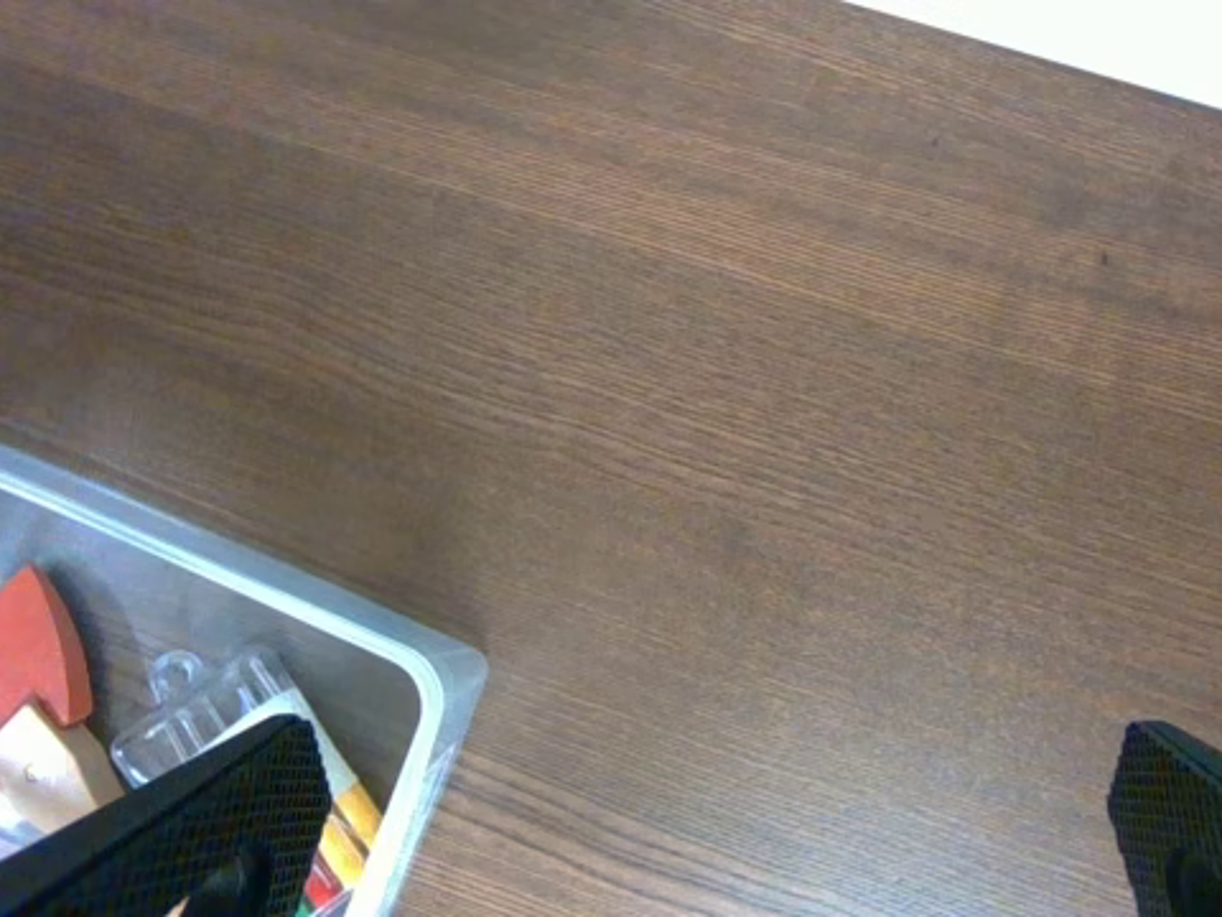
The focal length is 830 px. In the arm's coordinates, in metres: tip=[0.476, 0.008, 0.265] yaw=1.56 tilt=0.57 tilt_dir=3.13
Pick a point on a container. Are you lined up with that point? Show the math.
Container: at (166, 587)
Spot straight below the gripper: (710, 620)
Error right in the image ≈ -0.248 m
Error up in the image ≈ 0.011 m
Image right, in the arm's axes = (cos(yaw), sin(yaw)) = (cos(1.56), sin(1.56)) = (0.011, 1.000)
Image up, in the arm's axes = (-sin(yaw), cos(yaw)) = (-1.000, 0.011)
Move = error right × image right + error up × image up = -0.248 × (0.011, 1.000) + 0.011 × (-1.000, 0.011) = (-0.014, -0.248) m
New position = tip + move = (0.476, 0.008) + (-0.014, -0.248) = (0.462, -0.240) m
Distance to move = √((-0.014)² + (-0.248)²) = 0.248 m
Lined up (within 0.02 m)? 0.248 ≥ 0.02, so no
